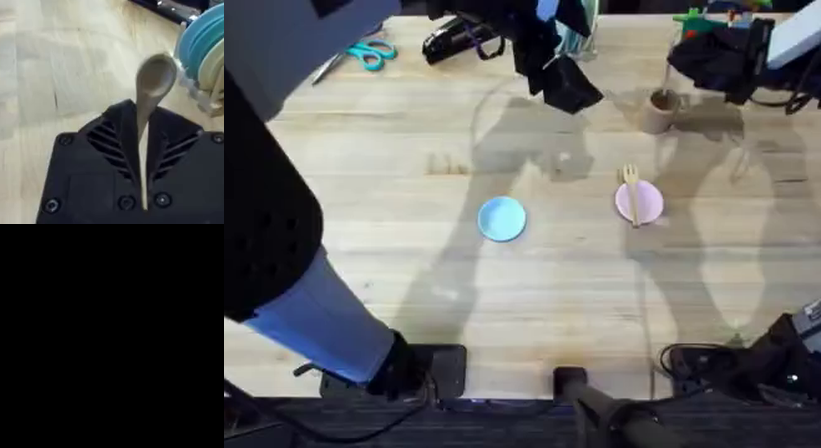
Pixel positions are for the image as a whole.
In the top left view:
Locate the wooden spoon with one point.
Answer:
(155, 77)

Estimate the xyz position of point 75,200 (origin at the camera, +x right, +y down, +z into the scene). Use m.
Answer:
(-0.013, 0.033, 0.117)

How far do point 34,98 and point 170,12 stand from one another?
0.306m

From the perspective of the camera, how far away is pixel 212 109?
36.3 cm

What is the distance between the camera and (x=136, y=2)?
58.7 centimetres

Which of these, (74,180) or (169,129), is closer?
(74,180)

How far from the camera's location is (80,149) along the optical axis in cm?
14.2

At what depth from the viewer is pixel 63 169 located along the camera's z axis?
0.132m

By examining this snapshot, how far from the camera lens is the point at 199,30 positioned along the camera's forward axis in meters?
0.346

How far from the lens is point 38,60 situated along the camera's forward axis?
1.465ft

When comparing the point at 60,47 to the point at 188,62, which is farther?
the point at 60,47

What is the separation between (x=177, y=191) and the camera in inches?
4.54

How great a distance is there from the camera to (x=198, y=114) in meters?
0.374

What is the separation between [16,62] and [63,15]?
16.3cm

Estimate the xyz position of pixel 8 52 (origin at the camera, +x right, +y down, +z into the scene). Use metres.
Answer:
(-0.151, -0.088, 0.456)

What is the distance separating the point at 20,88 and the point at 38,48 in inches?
3.77

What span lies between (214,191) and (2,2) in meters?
0.577

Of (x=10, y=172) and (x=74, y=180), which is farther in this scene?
(x=10, y=172)
